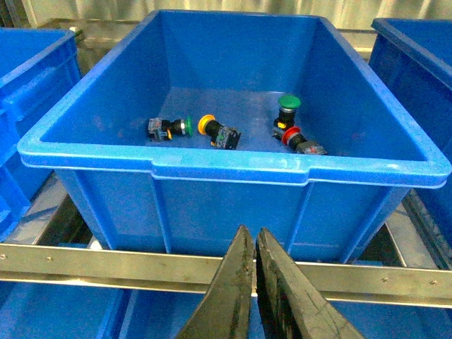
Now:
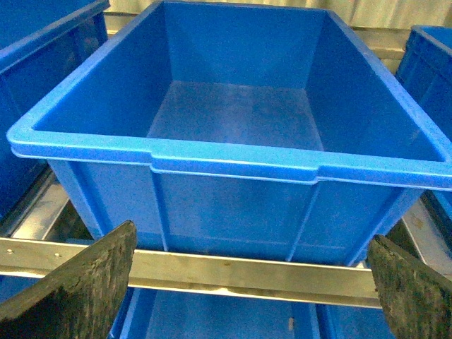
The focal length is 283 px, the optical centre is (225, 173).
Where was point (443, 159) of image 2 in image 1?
[425, 159]
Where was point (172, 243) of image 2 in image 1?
[174, 245]
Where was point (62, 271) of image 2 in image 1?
on the gripper
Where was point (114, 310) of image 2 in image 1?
on the gripper
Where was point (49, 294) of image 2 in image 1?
on the gripper
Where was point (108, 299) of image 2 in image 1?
on the gripper
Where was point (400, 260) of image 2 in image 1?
on the gripper
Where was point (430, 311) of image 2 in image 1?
on the gripper
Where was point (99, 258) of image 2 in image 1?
on the gripper
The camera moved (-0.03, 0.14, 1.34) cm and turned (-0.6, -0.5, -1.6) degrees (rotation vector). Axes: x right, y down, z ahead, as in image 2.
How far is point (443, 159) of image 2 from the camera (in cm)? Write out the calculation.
In image 1: (425, 159)
Lens distortion: small
Corrected for the turn = (425, 159) rotated by (0.6, 0.5, 1.6) degrees = (429, 162)
Disparity in x = 429 - 443 = -14 px
Pixels from centre = 429 - 225 = 204 px
Depth = (focal length * move right - pixels from centre * move ahead) / disparity = (283 * (-0.03) - 204 * 1.34) / (-14) = (-8.49 - 273.36) / (-14) = -281.85 / (-14) = 20.1 cm
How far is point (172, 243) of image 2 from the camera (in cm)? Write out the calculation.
In image 1: (174, 245)
Lens distortion: small
Corrected for the turn = (174, 245) rotated by (0.6, 0.5, 1.6) degrees = (175, 240)
Disparity in x = 175 - 172 = 3 px, too small to triangulate
Estimated depth: about 29.3 cm
